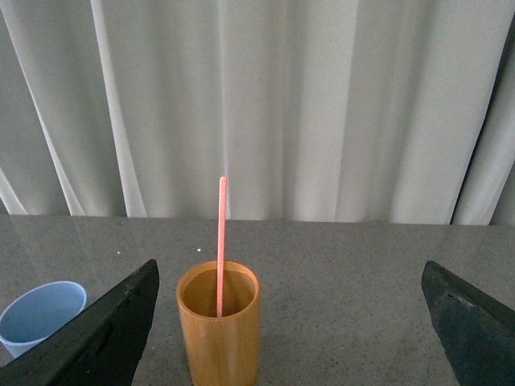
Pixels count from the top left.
delta to the blue cup (gripper frame) (meters; count right and up and forward as positive):
-0.24, -0.21, +0.17
